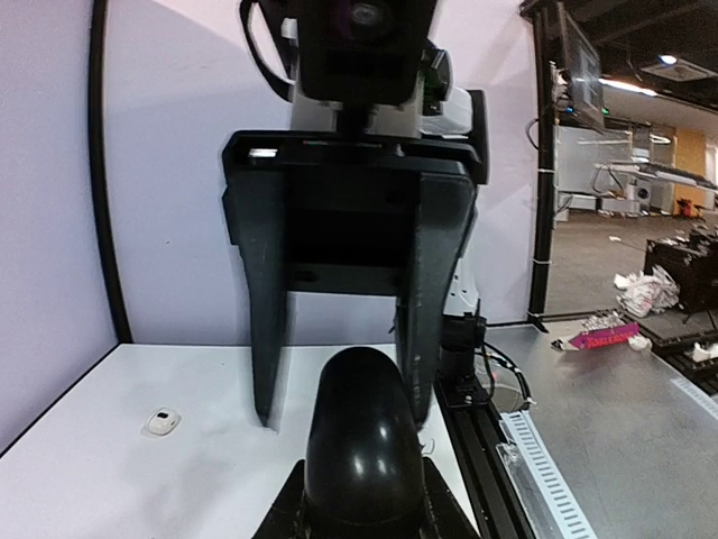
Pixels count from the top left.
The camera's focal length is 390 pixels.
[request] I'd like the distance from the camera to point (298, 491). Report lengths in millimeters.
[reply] Somewhere near 75 millimeters.
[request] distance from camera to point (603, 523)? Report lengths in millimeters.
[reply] Depth: 303 millimeters.
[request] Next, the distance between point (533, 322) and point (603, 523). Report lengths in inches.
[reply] That's roughly 22.7 inches.
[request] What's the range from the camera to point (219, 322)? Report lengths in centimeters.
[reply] Maybe 86.7 centimeters.
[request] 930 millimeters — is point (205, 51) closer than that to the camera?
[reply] yes
